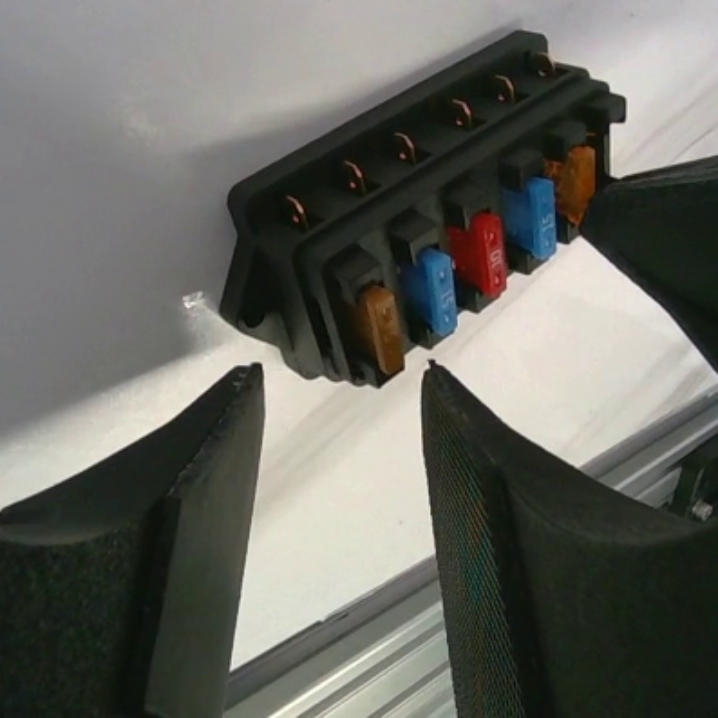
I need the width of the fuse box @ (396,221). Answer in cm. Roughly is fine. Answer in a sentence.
The fuse box @ (396,221) measures 5 cm across.
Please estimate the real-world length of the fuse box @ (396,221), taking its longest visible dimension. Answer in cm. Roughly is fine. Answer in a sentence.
Measured along its longest side, the fuse box @ (396,221) is about 11 cm.
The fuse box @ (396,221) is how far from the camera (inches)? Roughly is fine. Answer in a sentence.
In this image, the depth of the fuse box @ (396,221) is roughly 6 in.
